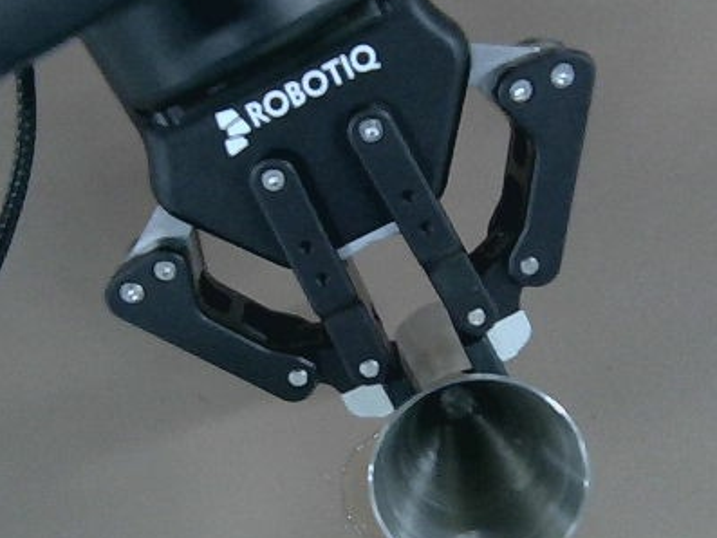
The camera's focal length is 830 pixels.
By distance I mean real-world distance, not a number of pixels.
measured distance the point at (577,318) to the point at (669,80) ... 4.5in
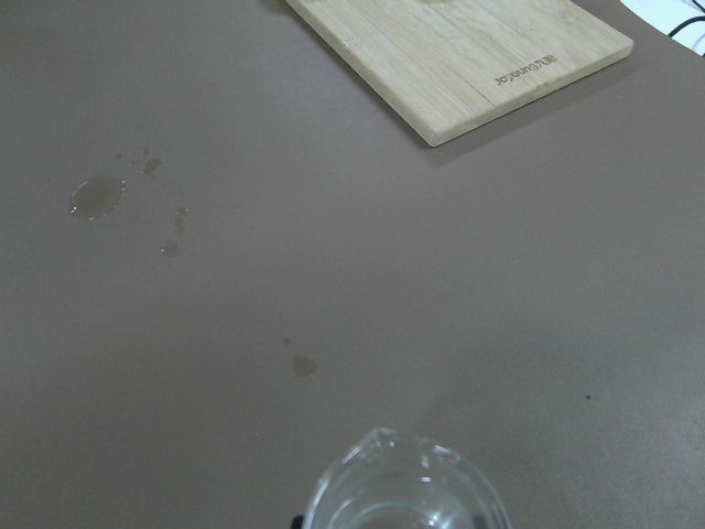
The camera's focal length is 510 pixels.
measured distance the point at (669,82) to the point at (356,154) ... 12.2in
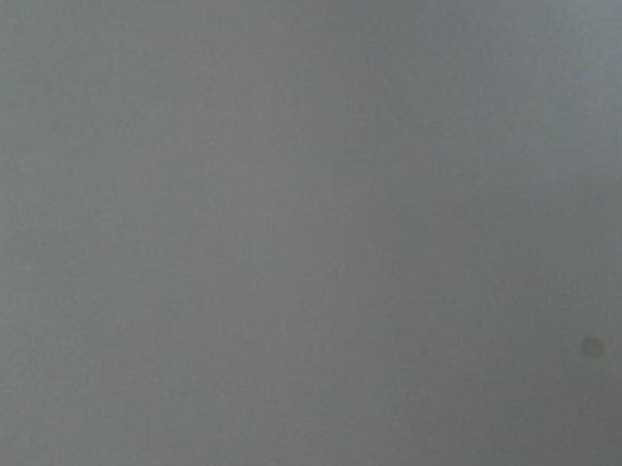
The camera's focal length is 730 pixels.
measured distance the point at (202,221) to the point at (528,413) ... 9.0in
